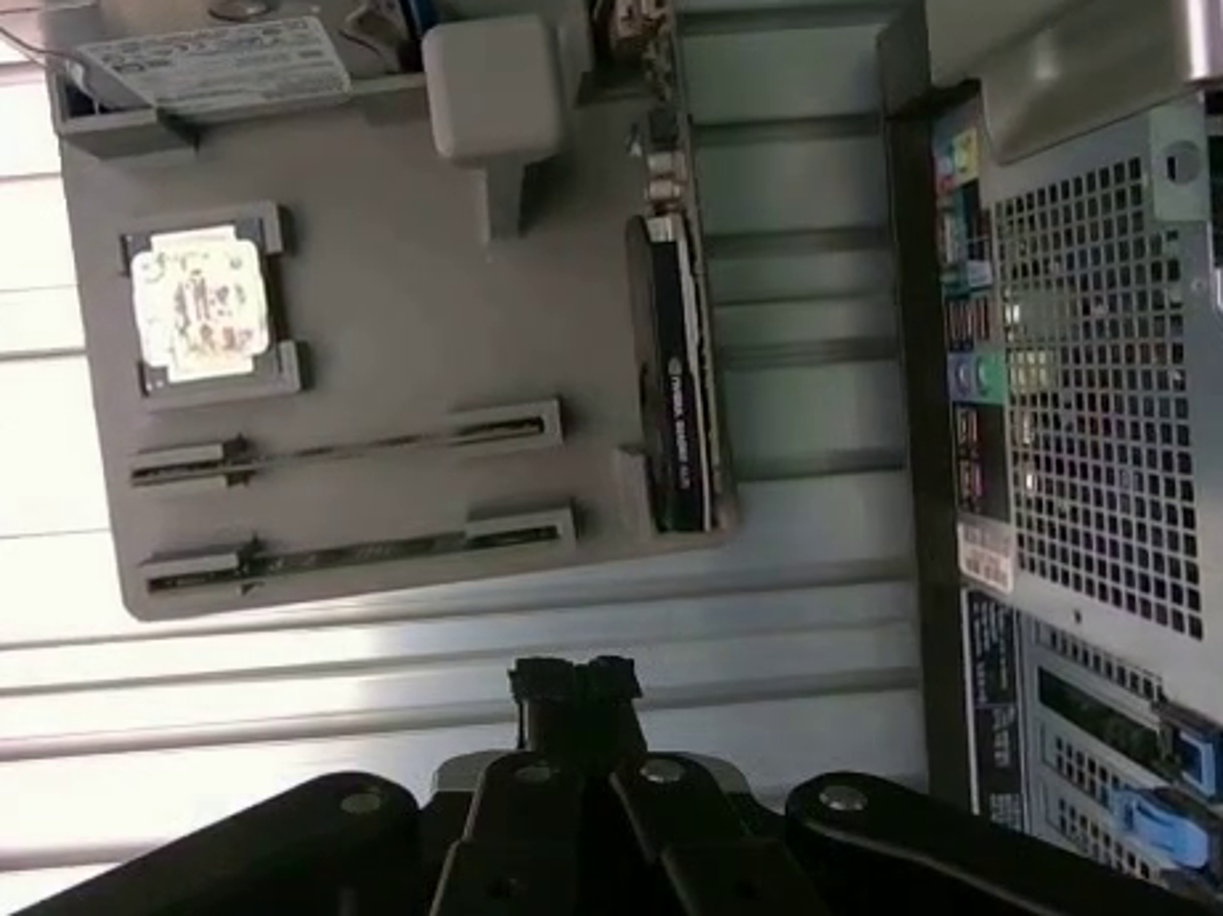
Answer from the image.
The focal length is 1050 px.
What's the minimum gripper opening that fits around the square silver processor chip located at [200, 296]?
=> 4.3 centimeters.
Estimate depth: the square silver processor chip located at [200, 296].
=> 34.6 centimeters.
